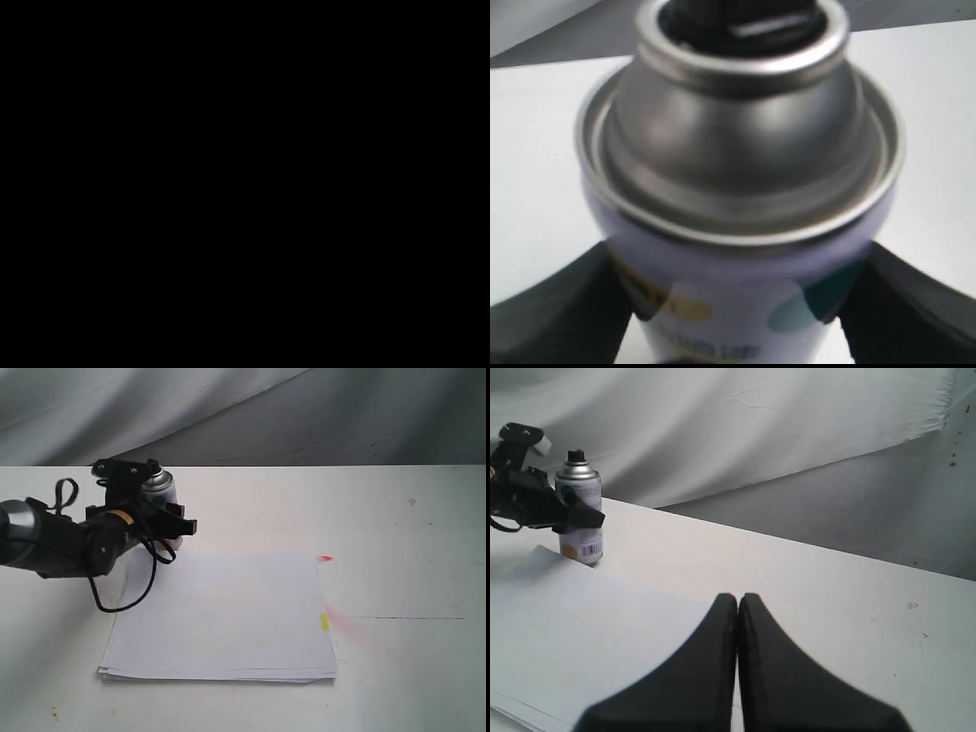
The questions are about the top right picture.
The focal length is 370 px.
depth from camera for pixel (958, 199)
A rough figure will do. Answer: Somewhere near 0.23m.
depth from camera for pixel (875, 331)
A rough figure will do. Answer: Somewhere near 0.09m.
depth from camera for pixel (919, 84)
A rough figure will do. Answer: Somewhere near 0.29m.
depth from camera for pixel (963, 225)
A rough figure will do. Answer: Somewhere near 0.21m.
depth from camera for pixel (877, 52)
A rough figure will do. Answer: Somewhere near 0.32m.
